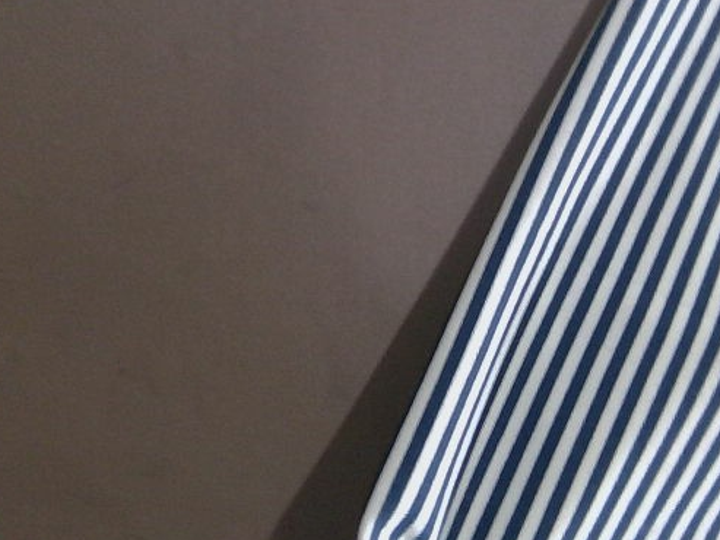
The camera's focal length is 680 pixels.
Let me know the depth of the spot at pixel (161,332). (in inches)
6.3
Depth of the spot at pixel (310,526) from the viewer? (in inches)
6.5
Camera-to-spot at pixel (9,308) range? (in inches)
6.2
How far off is the spot at pixel (640,329) from whoever took this picture? (in inches)
6.8
what depth is the spot at pixel (630,40) at
(in inches)
6.9
In this photo, does the spot at pixel (151,371) lie less than 4 inches from the point the shot was taken from? Reply YES or NO.
NO.
The spot at pixel (472,207) — depth? (in inches)
6.7
